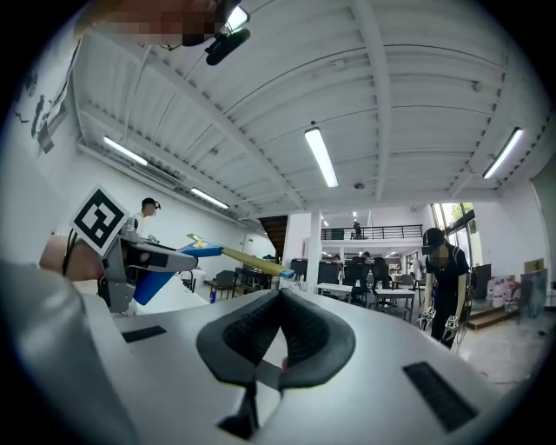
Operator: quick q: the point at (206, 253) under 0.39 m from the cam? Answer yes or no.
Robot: yes
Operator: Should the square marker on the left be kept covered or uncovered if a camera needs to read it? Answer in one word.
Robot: Uncovered
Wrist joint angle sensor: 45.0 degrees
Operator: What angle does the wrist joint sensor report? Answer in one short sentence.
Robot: The wrist joint sensor reports 45.0 degrees.
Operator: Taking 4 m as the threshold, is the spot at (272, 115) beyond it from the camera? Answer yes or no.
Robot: no
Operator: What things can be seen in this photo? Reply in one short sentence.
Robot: A dark two-fingered gripper, a pale table, a square marker, people, desks, chairs and ceiling lights are in view.
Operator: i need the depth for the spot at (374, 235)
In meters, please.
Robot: 7.1
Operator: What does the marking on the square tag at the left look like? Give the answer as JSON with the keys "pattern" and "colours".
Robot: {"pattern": "blocky fiducial marker", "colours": ["black", "white"]}
